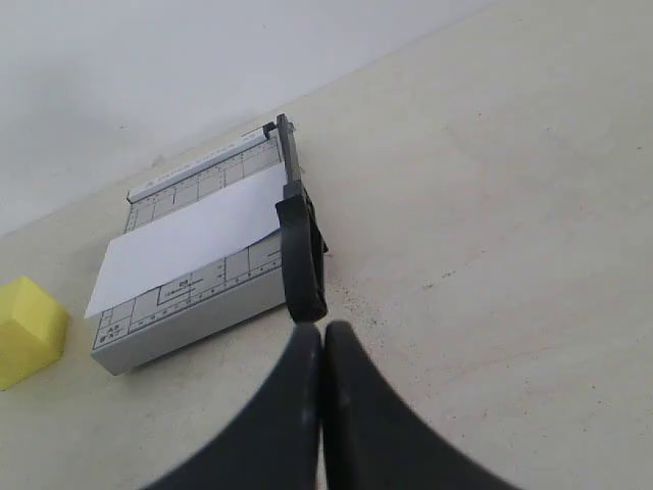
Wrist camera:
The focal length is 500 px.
Q1. Lateral offset, tool tip to the paper near column 232, row 218?
[A] right: 8 cm
[B] left: 8 cm
A1. [B] left: 8 cm

Q2. What distance along the pointing axis separates the jaws from the paper near column 232, row 218?
[A] 14 cm
[B] 30 cm
A2. [B] 30 cm

Q3. Left or right of the claw is the cube near column 33, row 321?
[A] left
[B] right
A3. [A] left

Q4. If the end effector travels 50 cm straight along where it's pointed, does it stop short of the cube near column 33, row 321?
[A] Yes
[B] No
A4. [B] No

